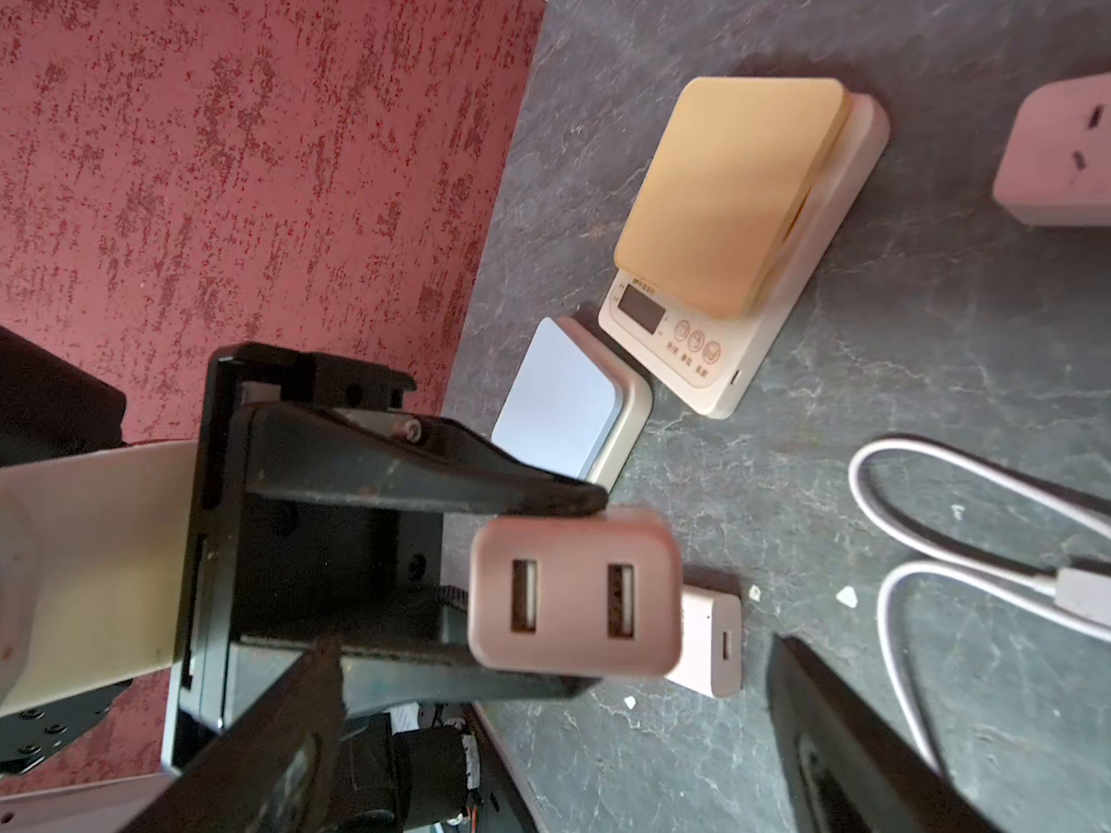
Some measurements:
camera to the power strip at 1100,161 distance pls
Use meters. Approximately 0.180 m.
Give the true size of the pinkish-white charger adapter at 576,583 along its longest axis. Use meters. Approximately 0.039 m.
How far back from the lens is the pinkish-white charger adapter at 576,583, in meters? Approximately 0.096 m.
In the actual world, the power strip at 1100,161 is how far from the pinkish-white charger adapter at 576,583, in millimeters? Approximately 227 mm.
